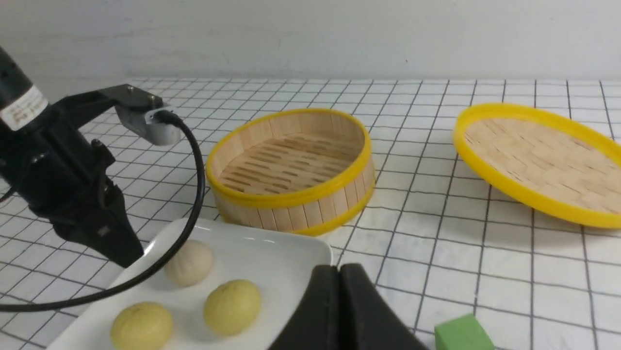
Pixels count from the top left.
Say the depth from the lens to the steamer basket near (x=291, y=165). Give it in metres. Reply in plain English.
The camera sees the steamer basket near (x=291, y=165) at a depth of 0.606 metres.
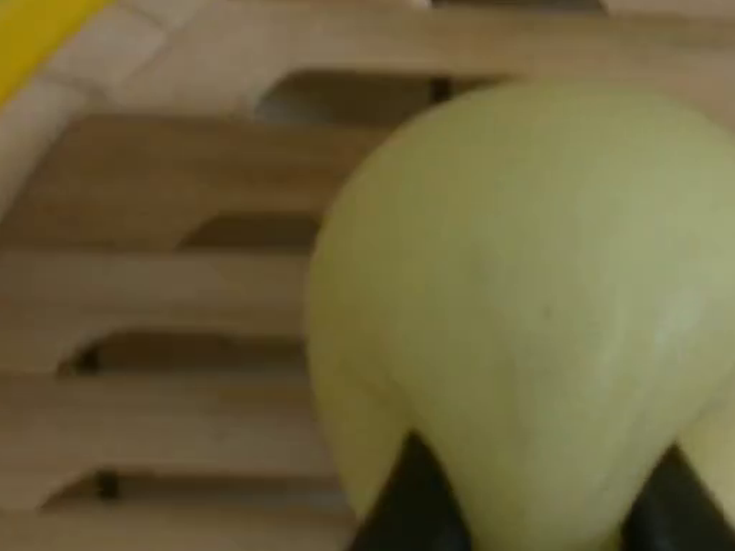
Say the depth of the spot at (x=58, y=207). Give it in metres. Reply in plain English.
The camera sees the spot at (x=58, y=207) at a depth of 0.131 metres.
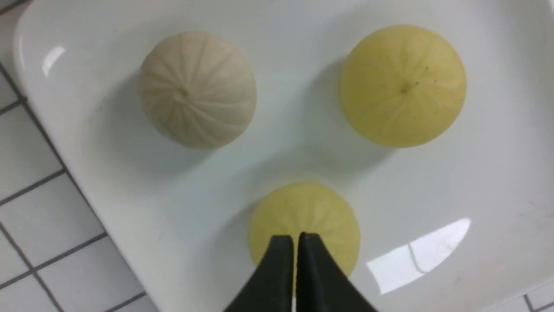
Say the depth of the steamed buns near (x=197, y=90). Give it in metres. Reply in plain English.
The camera sees the steamed buns near (x=197, y=90) at a depth of 0.151 metres.
